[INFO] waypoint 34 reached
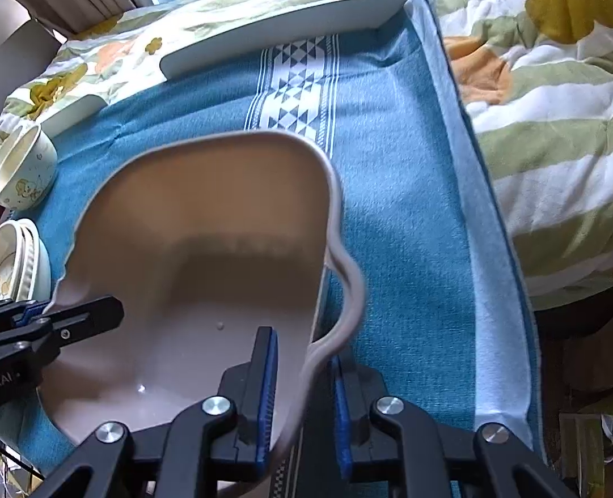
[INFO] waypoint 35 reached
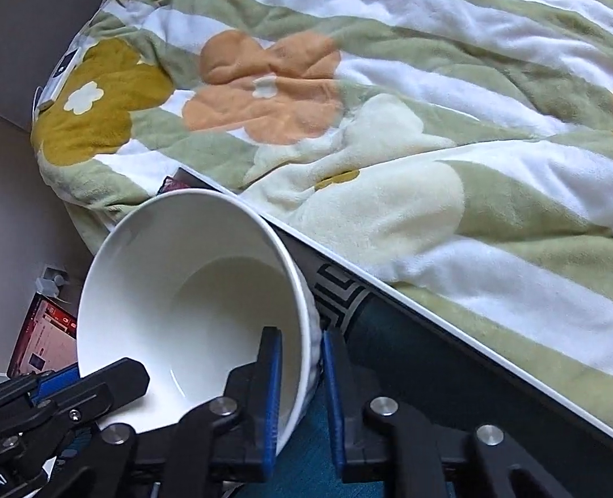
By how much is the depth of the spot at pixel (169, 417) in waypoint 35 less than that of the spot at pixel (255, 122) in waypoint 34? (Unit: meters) 0.108 metres.
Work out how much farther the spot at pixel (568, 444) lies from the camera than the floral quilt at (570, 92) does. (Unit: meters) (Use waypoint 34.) About 0.137 metres.
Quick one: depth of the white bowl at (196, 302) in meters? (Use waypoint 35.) About 0.157 metres.
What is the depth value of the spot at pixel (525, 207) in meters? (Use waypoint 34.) About 0.354 metres.
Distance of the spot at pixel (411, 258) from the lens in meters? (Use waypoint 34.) About 0.162 metres.
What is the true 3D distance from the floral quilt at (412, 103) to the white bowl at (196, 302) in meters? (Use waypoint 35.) About 0.335 metres.
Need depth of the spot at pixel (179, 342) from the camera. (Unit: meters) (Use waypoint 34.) About 0.160 metres.
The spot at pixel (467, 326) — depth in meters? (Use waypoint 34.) About 0.139 metres.
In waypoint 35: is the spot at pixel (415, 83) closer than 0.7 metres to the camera Yes.
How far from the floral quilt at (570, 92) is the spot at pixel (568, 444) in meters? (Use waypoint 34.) About 0.701 metres.
